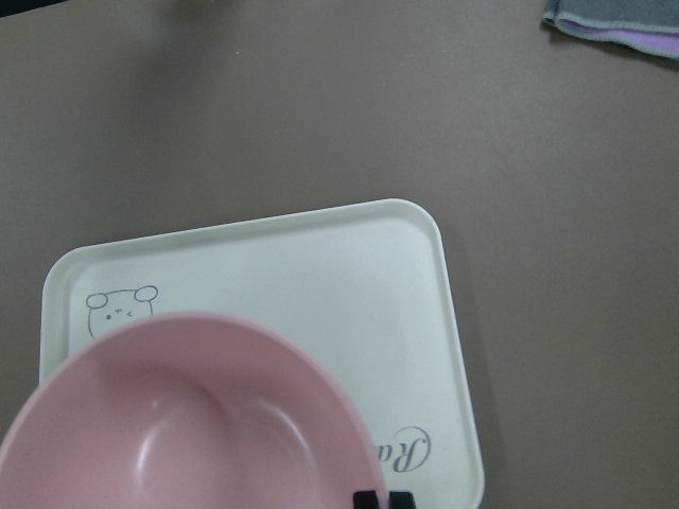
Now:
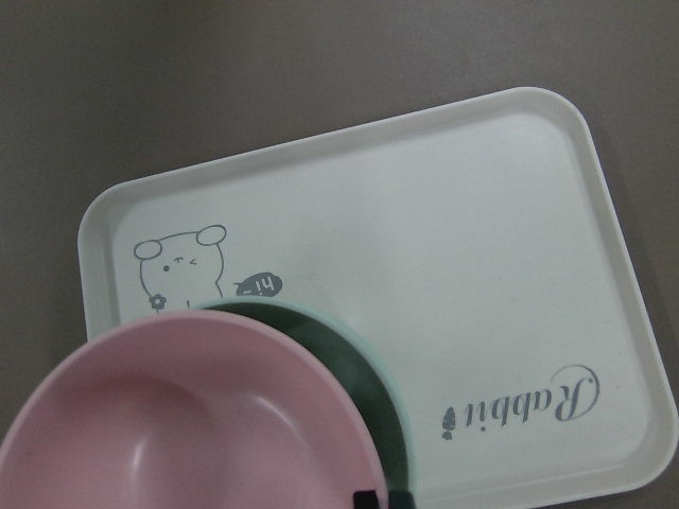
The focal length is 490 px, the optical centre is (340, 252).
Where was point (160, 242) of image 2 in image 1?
[107, 295]
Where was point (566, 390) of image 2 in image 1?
[403, 447]
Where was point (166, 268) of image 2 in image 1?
[108, 317]
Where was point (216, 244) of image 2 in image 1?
[149, 301]
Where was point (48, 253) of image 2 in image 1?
[21, 297]
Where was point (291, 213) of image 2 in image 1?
[209, 282]
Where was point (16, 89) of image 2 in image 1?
[16, 163]
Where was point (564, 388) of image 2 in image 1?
[403, 445]
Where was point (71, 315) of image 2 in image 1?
[32, 348]
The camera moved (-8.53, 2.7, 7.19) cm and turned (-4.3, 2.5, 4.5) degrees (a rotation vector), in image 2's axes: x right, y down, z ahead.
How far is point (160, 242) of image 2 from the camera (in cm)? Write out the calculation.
Same point in image 1: (107, 295)
Lens distortion: small
Corrected for the turn = (107, 295) rotated by (4.3, -2.5, -4.5) degrees = (84, 278)
Parallax in x = 84 - 160 = -76 px
Pixels from centre = 84 - 340 = -256 px
Depth = (focal length * move right - pixels from centre * move ahead) / parallax = (490 * (-8.53) - (-256) * 7.19) / (-76) = (-4179.7 - (-1840.64)) / (-76) = -2339.06 / (-76) = 30.8 cm
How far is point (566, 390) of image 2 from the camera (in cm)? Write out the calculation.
Same point in image 1: (403, 447)
Lens distortion: small
Corrected for the turn = (403, 447) rotated by (4.3, -2.5, -4.5) degrees = (393, 400)
Parallax in x = 393 - 566 = -173 px
Pixels from centre = 393 - 340 = 53 px
Depth = (focal length * move right - pixels from centre * move ahead) / parallax = (490 * (-8.53) - 53 * 7.19) / (-173) = (-4179.7 - 381.07) / (-173) = -4560.77 / (-173) = 26.4 cm
